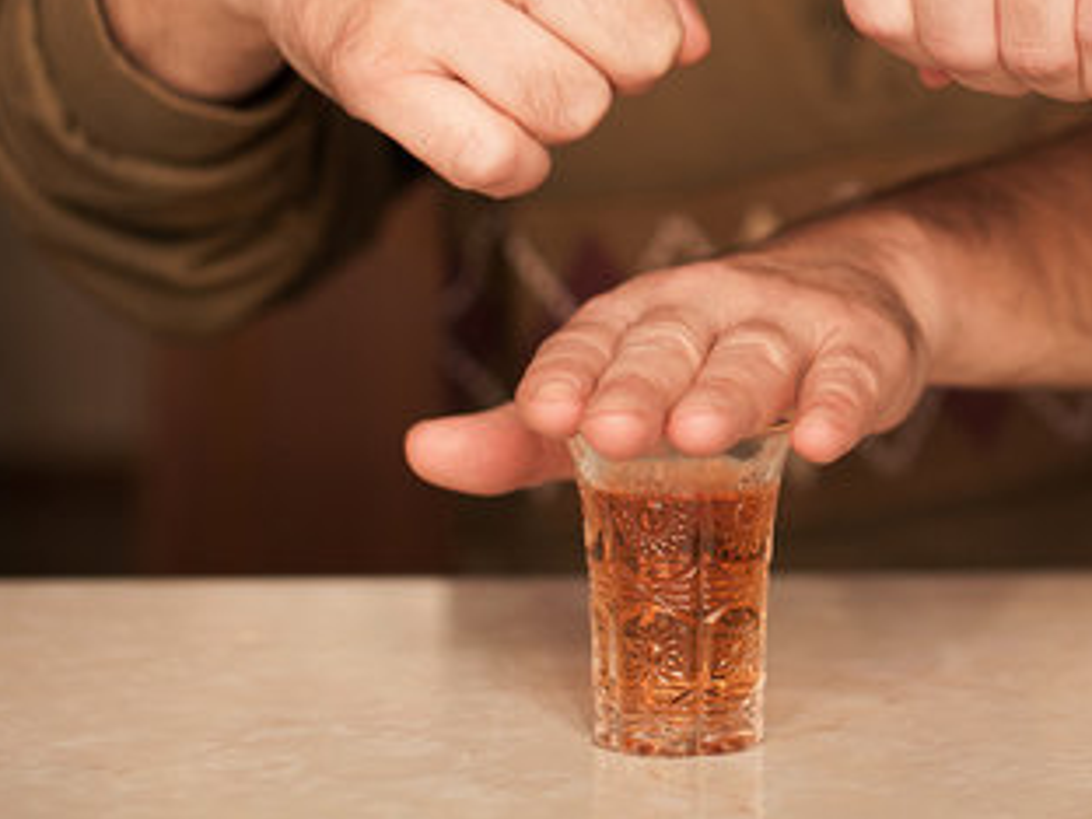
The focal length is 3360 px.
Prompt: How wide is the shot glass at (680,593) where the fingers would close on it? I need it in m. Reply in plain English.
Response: Approximately 0.042 metres.

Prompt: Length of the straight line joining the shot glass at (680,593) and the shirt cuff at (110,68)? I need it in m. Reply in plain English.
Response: Approximately 0.381 metres.

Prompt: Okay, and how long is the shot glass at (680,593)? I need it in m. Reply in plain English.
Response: My estimate is 0.072 metres.

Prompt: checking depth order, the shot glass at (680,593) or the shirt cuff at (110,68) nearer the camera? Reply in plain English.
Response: The closer one is the shot glass.

